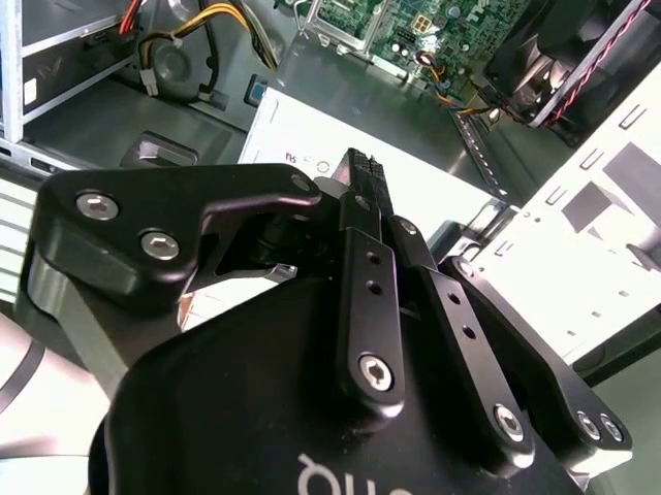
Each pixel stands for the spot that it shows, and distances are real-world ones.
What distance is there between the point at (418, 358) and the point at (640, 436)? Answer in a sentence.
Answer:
My estimate is 219.1 cm.
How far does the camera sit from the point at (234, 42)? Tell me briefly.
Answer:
Roughly 31.6 cm from the viewpoint.
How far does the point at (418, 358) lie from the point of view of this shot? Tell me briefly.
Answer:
Around 9.0 cm.
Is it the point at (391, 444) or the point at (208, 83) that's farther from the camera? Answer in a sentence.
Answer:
It's the point at (208, 83).
